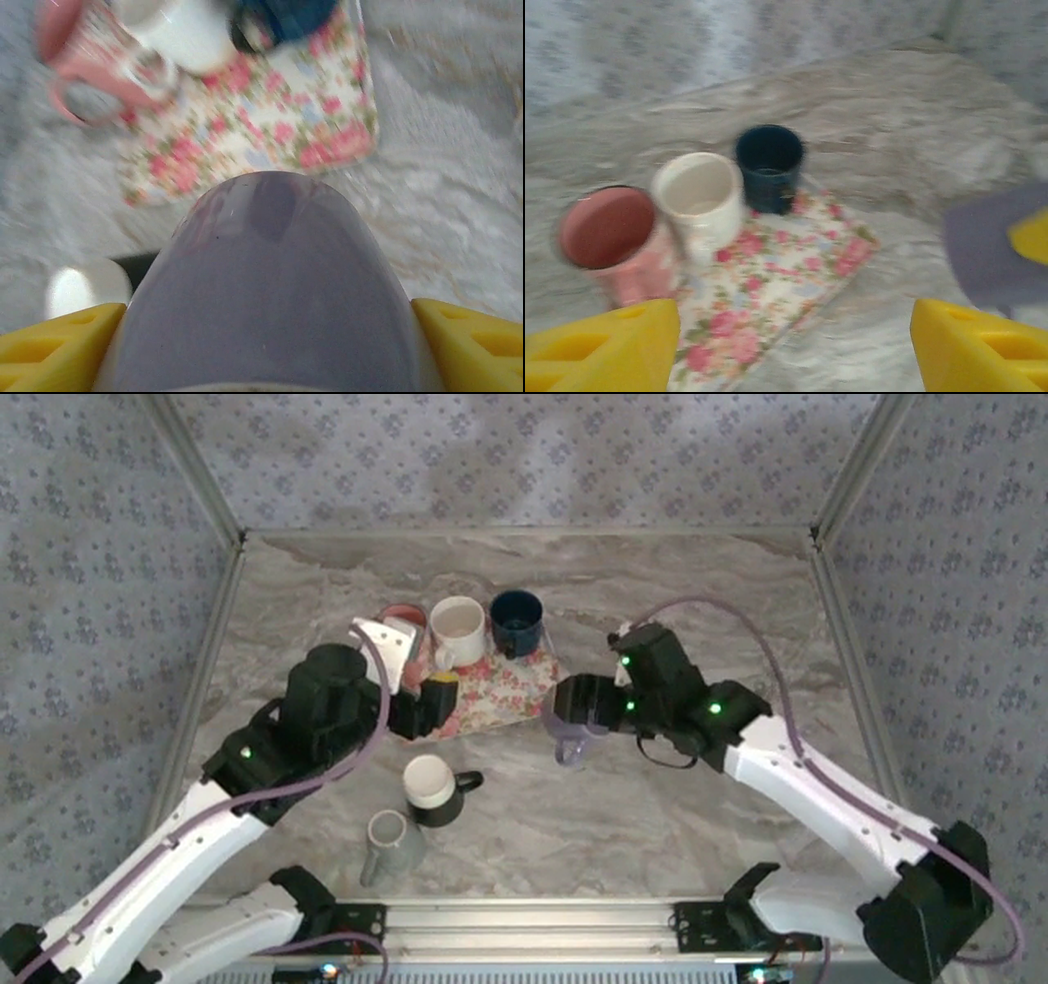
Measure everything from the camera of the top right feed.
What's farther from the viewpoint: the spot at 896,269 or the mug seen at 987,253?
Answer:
the spot at 896,269
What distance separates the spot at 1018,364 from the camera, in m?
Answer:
around 0.057 metres
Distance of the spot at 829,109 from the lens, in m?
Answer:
around 0.583 metres
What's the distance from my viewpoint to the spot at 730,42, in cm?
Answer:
around 57.8 centimetres
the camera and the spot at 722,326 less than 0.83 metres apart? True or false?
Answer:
true
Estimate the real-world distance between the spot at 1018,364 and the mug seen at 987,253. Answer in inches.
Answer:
around 7.2 inches
